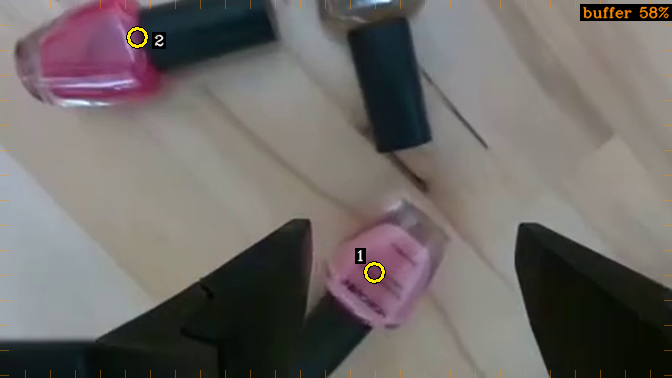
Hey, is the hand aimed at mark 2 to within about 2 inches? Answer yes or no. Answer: No.
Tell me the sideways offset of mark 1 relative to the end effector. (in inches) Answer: Left: 0.3 inches.
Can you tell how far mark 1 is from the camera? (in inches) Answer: 5.4 inches.
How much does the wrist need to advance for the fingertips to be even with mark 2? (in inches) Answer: 1.2 inches.
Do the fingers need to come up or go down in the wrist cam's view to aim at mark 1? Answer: Down.
